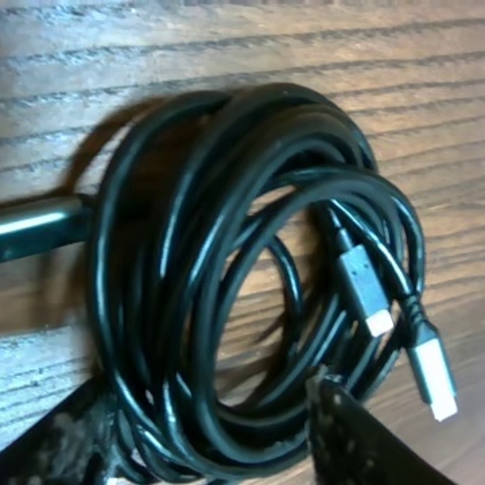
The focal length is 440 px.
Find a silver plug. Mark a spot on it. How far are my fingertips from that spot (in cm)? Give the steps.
Where the fingertips would meet: at (215, 398), depth ~ 9.5 cm
Silver plug: at (11, 231), depth ~ 9.0 cm
Forward = object depth - fingertip depth = 9.0 - 9.5 = -0.5 cm
Right of the fingertips ~ -4.2 cm
Down from the fingertips ~ -3.6 cm
Straight-line distance = sqrt(forward**2 + right**2 + down**2) = sqrt((-0.5)**2 + (-4.2)**2 + (-3.6)**2) = 5.6 cm
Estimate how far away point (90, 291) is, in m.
0.092
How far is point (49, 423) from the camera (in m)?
0.069
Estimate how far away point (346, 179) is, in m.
0.110
